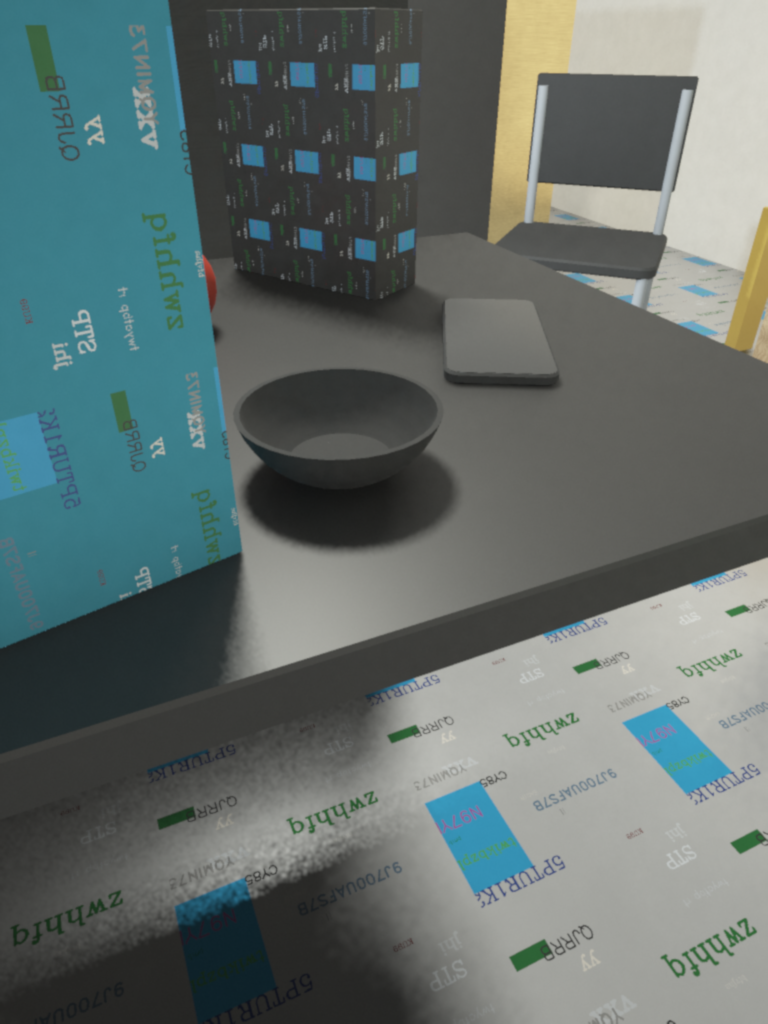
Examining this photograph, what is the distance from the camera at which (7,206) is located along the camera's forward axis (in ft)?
0.665

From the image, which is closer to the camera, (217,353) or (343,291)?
(217,353)

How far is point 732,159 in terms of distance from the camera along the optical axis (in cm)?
331.4

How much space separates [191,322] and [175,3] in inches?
27.70

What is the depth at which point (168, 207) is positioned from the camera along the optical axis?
0.229 metres

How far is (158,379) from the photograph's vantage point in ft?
0.833

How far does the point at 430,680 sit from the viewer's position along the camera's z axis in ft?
4.102

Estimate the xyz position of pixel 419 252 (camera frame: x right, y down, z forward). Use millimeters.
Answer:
(37, -270, 741)

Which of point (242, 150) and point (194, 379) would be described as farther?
point (242, 150)

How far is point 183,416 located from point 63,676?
10.3cm

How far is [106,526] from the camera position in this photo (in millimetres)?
268

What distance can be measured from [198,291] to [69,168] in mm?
54

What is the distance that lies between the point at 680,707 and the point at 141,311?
1.194 metres

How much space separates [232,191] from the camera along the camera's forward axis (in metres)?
0.644

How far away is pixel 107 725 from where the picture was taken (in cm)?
23.8

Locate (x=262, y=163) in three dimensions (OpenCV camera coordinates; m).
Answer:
(-0.104, -0.299, 0.610)

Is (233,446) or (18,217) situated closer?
(18,217)
